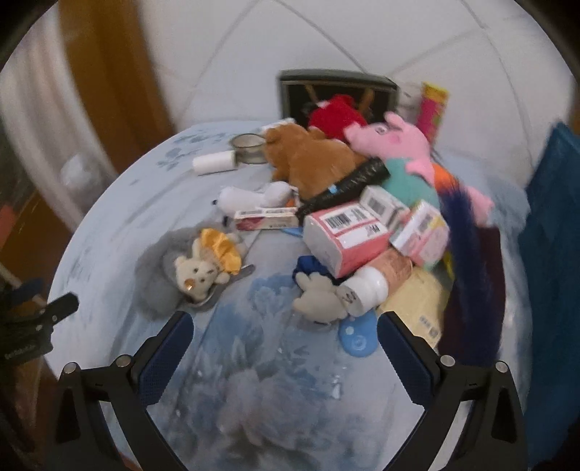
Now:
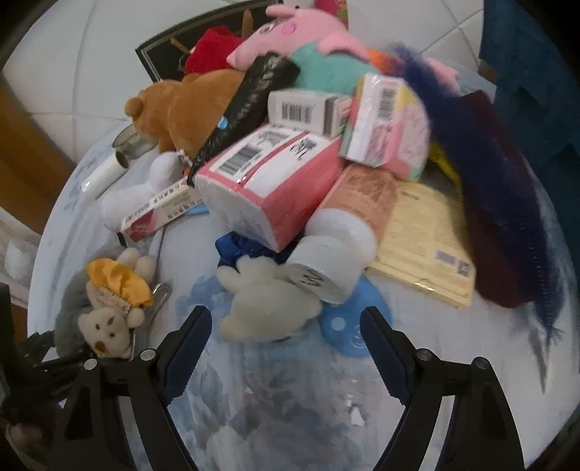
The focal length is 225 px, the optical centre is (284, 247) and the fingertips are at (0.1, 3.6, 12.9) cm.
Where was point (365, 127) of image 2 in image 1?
[408, 231]
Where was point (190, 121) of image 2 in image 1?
[310, 172]
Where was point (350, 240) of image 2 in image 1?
[375, 288]
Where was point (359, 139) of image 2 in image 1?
[402, 236]
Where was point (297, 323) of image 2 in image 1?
[332, 318]
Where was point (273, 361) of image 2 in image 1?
[303, 337]
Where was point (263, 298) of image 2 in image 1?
[322, 296]
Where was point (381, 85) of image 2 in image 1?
[427, 211]
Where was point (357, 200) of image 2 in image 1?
[387, 268]
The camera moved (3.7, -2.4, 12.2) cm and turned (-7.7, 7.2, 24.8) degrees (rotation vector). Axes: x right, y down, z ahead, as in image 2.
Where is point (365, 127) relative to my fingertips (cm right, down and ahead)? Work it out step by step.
Match in image 1: (408, 231)
Lens distortion: too large to triangulate
Depth ≈ 13.3 cm
Right of the camera ≈ 5.6 cm
Down from the camera ≈ -8.3 cm
Offset = (right, down, depth) - fingertips = (5.6, -8.3, 13.3) - (0.1, 3.6, 12.9) = (5.5, -11.9, 0.4) cm
Between the fingers? no
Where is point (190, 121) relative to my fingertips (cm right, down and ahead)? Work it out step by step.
Match in image 1: (310, 172)
Lens distortion: too large to triangulate
Depth ≈ 19.4 cm
Right of the camera ≈ -9.9 cm
Down from the camera ≈ -13.3 cm
Offset = (right, down, depth) - fingertips = (-9.9, -13.3, 19.4) - (0.1, 3.6, 12.9) = (-10.0, -16.9, 6.5) cm
Between the fingers? no
